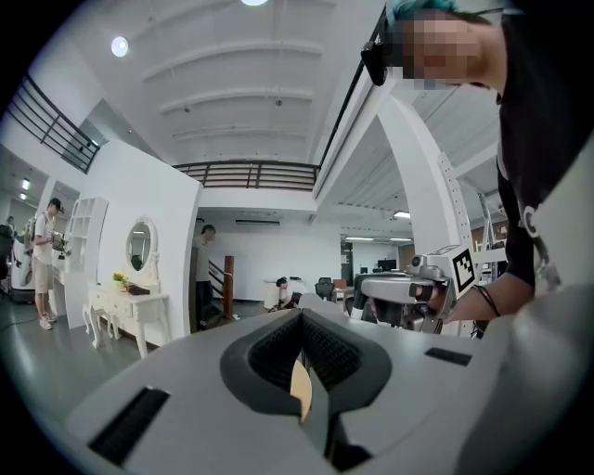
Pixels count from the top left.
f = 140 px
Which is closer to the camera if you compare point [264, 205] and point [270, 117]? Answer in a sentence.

From the camera's viewpoint, the closer of point [264, 205] and point [270, 117] is point [264, 205].

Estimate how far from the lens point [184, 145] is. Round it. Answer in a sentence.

The camera sees point [184, 145] at a depth of 4.4 m.

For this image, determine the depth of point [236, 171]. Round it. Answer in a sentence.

Along the camera's viewing axis, point [236, 171] is 3.1 m out.

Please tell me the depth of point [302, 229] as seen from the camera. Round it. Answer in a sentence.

From the lens, point [302, 229] is about 4.1 m away.

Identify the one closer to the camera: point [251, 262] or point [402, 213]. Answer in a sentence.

Between point [251, 262] and point [402, 213], the one closer to the camera is point [402, 213].

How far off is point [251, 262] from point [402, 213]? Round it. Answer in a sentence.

The Euclidean distance from point [402, 213] to point [251, 262] measures 3.9 m.

